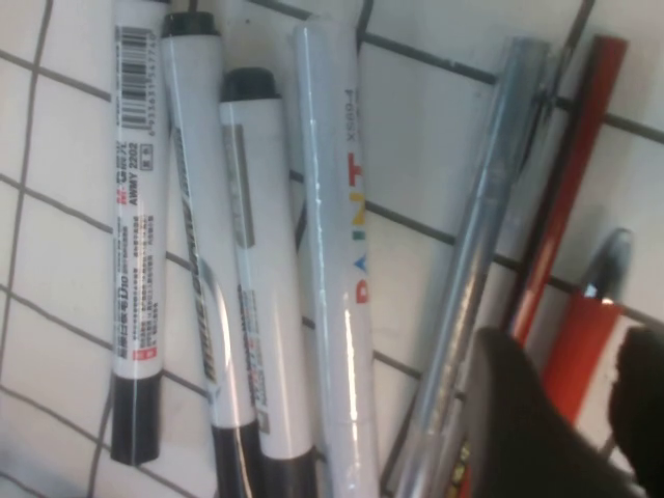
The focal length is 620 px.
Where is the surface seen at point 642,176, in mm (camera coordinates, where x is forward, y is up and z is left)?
(144, 18, -73)

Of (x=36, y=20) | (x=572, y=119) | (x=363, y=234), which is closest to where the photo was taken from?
(x=572, y=119)

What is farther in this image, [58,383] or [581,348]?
[58,383]

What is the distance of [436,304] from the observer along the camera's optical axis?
6.63 inches

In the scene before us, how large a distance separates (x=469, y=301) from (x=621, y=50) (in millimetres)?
67

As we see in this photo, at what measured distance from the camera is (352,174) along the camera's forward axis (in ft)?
0.522

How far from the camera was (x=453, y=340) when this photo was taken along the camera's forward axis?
164 mm

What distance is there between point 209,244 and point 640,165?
110mm

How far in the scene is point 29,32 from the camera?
0.195m

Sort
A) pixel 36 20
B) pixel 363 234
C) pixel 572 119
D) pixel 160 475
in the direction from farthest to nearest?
pixel 160 475
pixel 36 20
pixel 363 234
pixel 572 119

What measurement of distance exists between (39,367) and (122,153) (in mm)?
99

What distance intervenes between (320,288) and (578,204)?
0.221 feet

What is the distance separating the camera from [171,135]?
0.590ft

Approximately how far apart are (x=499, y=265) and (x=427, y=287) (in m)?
0.020

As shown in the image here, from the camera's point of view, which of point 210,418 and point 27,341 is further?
point 27,341

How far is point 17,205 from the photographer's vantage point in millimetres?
215

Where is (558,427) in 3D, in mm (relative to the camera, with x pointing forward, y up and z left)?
(84, -23, -31)

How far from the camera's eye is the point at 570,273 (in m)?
0.155

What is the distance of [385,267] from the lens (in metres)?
0.172

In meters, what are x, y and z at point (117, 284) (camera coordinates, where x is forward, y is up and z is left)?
(0.189, -0.009, 0.062)

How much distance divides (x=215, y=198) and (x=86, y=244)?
0.201 ft

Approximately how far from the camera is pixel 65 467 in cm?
23.8

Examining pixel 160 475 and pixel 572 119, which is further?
pixel 160 475
